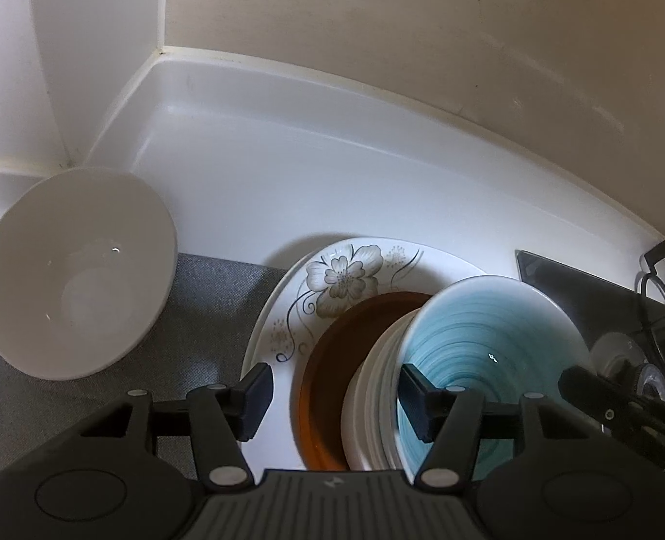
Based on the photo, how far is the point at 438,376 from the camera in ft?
0.59

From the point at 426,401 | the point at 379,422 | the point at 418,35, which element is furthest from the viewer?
the point at 418,35

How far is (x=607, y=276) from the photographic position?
13.79 inches

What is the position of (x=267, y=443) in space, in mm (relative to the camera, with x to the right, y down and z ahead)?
(-31, 82, 154)

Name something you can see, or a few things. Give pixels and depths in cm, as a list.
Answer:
- grey mat (210,309): 20.5 cm
- plain white bowl (79,276): 17.8 cm
- brown dish (341,343): 19.3 cm
- blue-glazed bowl (492,329): 16.8 cm
- white floral plate (346,276): 20.9 cm

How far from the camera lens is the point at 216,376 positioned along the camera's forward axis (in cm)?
18.8

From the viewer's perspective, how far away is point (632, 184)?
318 mm

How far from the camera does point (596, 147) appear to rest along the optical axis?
28.7 centimetres

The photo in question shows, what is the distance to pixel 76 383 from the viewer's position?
0.16 m

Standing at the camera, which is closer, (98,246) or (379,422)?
(379,422)

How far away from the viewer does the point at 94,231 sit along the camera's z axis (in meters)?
0.17

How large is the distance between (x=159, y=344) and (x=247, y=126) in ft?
0.66

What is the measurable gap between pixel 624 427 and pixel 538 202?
11.93 inches

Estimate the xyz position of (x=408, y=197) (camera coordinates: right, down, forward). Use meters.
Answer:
(0.065, -0.063, 0.301)

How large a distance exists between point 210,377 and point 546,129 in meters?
0.35

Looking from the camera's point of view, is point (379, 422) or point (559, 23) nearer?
point (379, 422)

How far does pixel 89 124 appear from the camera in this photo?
177 millimetres

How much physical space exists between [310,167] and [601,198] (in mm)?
346
